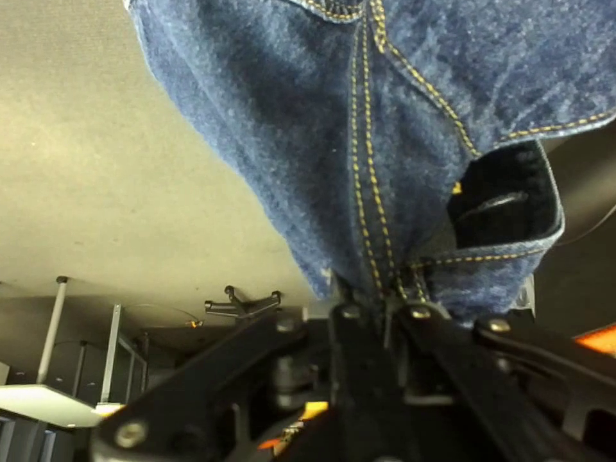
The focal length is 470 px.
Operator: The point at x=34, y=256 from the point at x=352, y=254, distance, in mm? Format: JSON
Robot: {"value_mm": 3216}
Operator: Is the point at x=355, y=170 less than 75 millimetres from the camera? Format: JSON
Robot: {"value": false}
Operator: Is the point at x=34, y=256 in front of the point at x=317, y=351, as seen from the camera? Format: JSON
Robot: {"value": false}
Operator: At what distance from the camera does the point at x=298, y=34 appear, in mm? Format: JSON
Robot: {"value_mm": 134}
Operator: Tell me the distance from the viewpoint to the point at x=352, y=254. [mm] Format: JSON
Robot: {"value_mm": 155}
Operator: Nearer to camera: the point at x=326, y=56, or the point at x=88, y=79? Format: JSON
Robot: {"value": "point at x=326, y=56"}
